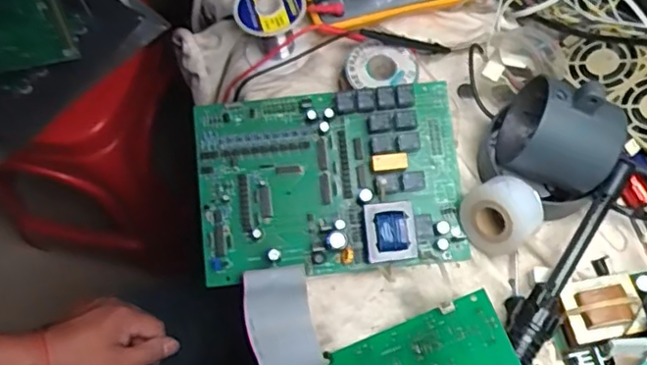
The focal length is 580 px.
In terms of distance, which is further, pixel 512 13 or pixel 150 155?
pixel 150 155

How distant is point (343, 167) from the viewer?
50.9cm

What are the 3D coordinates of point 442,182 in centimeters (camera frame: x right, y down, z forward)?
(10.4, 0.0, 50.7)

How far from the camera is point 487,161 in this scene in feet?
1.71

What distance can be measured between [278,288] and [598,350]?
25.3 cm

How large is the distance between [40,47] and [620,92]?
614 mm

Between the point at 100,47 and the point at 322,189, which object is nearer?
the point at 322,189

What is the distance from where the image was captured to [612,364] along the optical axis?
1.443 ft

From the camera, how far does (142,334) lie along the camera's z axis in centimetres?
57.6

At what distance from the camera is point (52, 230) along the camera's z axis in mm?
1028

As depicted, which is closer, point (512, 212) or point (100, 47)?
point (512, 212)

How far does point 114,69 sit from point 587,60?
1.845ft

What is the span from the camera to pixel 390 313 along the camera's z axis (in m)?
0.48

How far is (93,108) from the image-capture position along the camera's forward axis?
2.478ft

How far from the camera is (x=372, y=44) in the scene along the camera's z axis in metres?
0.54

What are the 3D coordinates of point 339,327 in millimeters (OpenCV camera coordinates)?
(13, 118, 473)

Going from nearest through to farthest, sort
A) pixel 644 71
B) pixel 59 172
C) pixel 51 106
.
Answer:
pixel 644 71
pixel 51 106
pixel 59 172

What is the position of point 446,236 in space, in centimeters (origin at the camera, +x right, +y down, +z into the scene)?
(10.5, 4.6, 49.5)

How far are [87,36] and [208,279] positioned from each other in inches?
16.36

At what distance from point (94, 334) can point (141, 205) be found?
422 mm

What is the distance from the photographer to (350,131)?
20.02 inches

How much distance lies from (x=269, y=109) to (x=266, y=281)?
15.0 centimetres

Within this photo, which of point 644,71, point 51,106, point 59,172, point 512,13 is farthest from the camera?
point 59,172
